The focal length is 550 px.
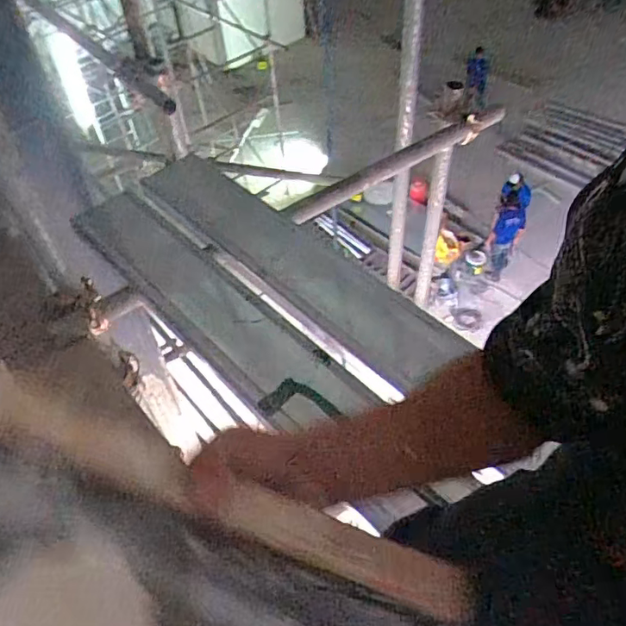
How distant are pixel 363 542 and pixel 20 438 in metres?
0.170

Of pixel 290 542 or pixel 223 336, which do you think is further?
pixel 223 336

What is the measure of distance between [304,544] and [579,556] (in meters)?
0.168

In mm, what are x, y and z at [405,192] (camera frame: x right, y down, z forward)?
(294, -381, 1749)

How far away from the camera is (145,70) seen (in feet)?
5.059

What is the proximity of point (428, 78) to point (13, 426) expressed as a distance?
1.373 m

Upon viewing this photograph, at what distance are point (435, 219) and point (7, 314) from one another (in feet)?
3.966

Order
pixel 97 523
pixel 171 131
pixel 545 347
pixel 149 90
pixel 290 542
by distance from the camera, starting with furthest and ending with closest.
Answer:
pixel 171 131 > pixel 149 90 > pixel 545 347 > pixel 290 542 > pixel 97 523

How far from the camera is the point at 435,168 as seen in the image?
5.368 feet

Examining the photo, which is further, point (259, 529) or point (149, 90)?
point (149, 90)

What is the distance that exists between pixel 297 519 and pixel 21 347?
38.99 inches

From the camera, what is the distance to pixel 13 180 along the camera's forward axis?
97.2 cm

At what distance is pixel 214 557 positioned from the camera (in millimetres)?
233

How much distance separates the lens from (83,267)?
1.047 m

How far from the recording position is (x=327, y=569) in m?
0.250

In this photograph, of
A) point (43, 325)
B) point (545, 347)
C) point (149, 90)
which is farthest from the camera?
point (149, 90)

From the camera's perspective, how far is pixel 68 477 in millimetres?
249

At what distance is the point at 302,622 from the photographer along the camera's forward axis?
21.8cm

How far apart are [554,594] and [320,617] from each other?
0.158 meters

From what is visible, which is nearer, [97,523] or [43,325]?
[97,523]

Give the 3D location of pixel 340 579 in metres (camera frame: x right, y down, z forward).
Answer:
(0.012, 0.120, 0.248)

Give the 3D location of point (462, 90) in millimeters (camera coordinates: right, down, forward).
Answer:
(408, -606, 1507)

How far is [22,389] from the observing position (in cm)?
110.6
